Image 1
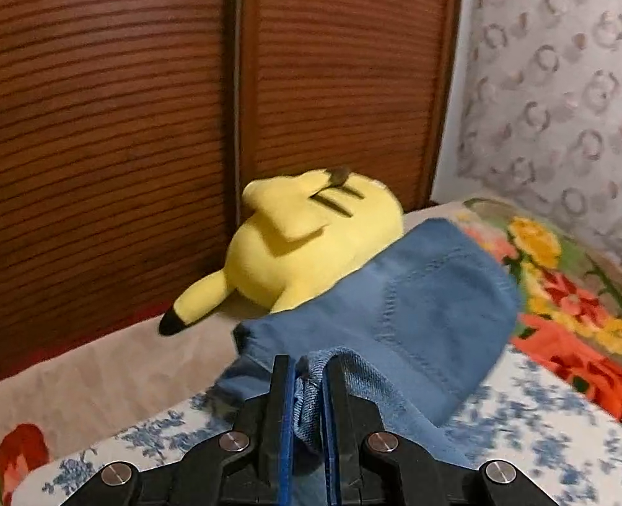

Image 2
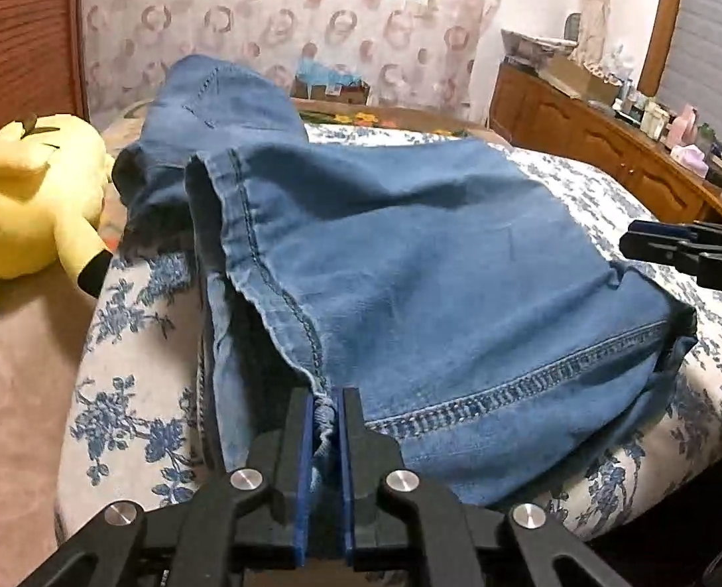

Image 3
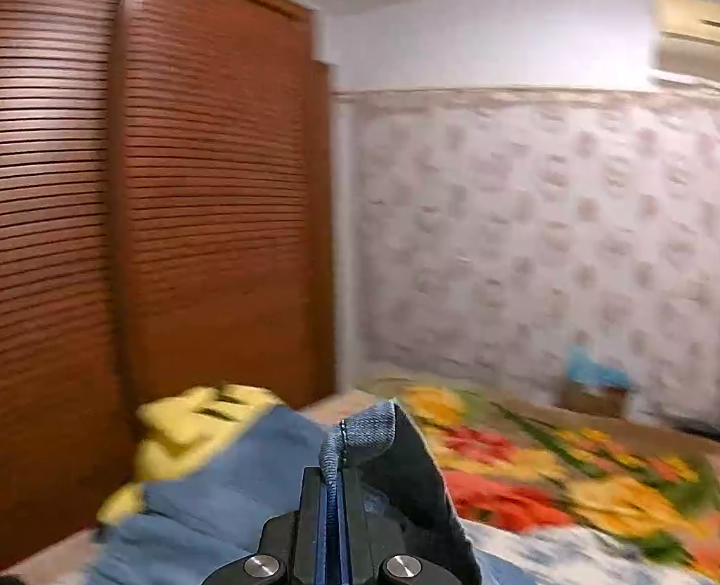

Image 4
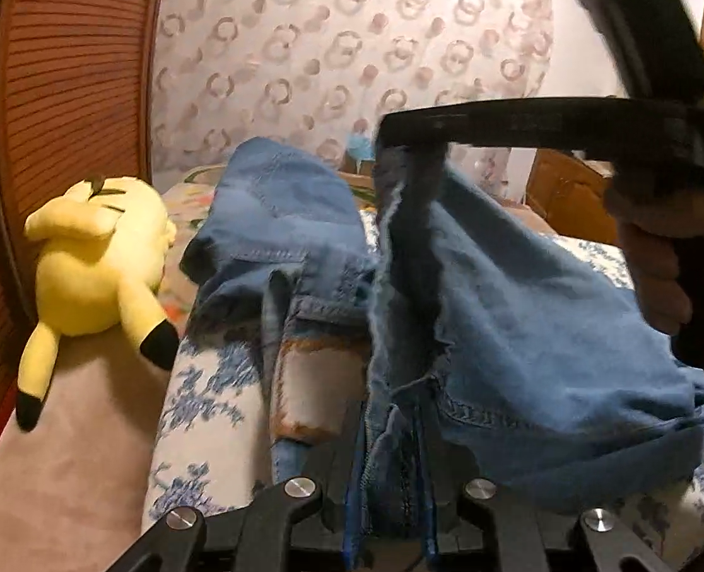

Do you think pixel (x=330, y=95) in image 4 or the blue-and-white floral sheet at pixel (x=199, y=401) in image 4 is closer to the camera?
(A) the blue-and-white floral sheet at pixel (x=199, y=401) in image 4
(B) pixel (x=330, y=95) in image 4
(A)
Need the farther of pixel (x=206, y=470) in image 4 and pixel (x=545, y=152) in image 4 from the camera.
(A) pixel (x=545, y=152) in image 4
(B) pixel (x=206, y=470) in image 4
(A)
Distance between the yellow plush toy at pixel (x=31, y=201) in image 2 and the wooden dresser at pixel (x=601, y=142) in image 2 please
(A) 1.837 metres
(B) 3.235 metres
(A)
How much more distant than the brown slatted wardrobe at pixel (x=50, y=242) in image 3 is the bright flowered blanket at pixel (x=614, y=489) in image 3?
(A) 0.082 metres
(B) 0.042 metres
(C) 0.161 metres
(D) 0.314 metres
(C)
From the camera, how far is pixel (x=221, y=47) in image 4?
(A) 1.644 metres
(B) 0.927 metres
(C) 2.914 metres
(A)
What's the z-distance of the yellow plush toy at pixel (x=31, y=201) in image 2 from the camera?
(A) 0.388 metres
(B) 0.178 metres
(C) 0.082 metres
(A)
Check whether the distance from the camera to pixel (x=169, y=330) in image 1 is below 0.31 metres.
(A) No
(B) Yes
(A)
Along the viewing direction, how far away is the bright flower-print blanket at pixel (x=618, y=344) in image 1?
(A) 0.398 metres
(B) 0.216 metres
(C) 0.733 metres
(C)
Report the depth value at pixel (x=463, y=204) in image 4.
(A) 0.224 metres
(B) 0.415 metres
(A)
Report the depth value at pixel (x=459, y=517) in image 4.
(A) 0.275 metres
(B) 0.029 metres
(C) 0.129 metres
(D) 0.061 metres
(D)
